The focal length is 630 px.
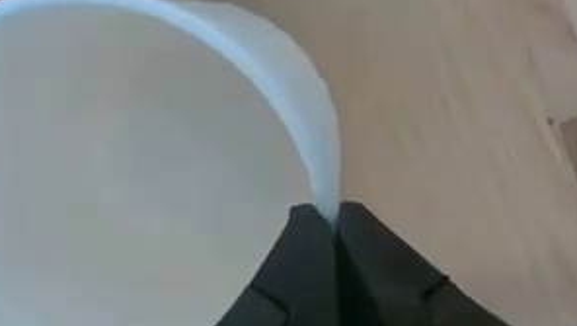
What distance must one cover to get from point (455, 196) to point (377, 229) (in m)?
0.107

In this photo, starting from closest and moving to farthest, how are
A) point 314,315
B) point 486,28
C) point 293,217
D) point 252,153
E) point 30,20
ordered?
1. point 314,315
2. point 293,217
3. point 30,20
4. point 252,153
5. point 486,28

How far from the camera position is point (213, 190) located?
150 mm

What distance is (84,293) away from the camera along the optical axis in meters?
0.147

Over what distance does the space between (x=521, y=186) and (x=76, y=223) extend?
12.7 cm

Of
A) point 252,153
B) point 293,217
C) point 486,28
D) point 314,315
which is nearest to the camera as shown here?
point 314,315

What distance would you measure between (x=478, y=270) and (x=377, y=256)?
12.6 cm

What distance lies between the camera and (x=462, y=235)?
0.646 feet

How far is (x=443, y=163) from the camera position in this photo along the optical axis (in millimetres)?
193

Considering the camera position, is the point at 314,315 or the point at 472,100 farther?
the point at 472,100

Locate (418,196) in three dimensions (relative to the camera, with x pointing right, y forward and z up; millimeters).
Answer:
(39, 196, -10)

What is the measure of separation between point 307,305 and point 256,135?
74mm

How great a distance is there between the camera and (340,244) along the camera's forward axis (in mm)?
89

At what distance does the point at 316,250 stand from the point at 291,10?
11.7 cm

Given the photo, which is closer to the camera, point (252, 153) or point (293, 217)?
point (293, 217)

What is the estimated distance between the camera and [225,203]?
15.0cm

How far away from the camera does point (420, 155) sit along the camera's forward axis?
19.3cm

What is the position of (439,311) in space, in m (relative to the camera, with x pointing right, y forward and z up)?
(0.016, 0.069, -0.016)

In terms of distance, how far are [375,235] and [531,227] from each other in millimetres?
120

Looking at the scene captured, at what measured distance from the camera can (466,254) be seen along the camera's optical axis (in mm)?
198

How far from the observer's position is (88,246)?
15.0 cm

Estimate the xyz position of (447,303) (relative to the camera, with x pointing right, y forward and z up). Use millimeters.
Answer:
(17, 71, -15)

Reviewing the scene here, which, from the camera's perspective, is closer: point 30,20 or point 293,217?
point 293,217
